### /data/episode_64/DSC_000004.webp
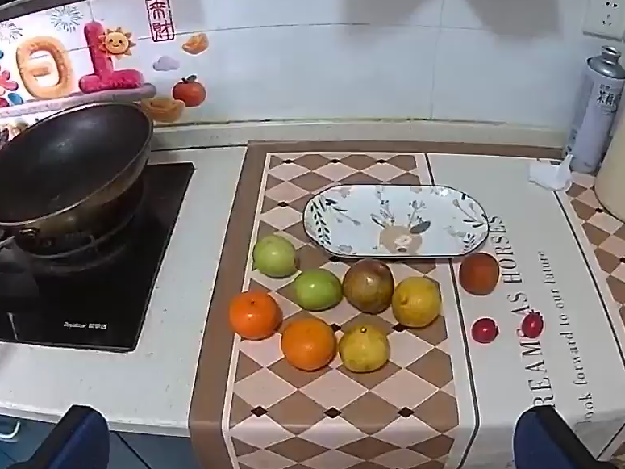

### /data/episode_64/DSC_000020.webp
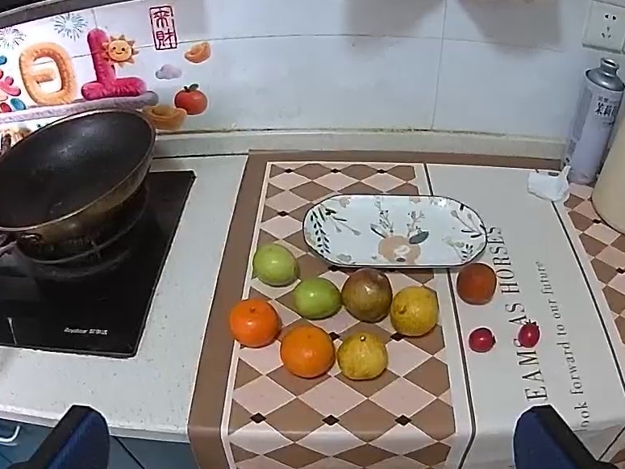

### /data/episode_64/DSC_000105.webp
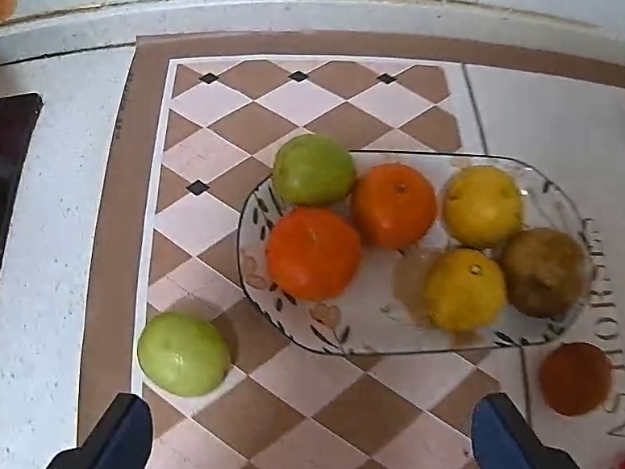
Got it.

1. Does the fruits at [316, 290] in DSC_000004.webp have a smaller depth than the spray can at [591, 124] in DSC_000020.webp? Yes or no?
yes
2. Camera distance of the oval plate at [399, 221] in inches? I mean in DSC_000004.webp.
29.0
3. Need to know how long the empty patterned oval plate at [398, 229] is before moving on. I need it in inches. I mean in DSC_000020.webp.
10.9
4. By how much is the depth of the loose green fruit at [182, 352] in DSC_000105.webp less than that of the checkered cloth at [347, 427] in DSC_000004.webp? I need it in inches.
9.3
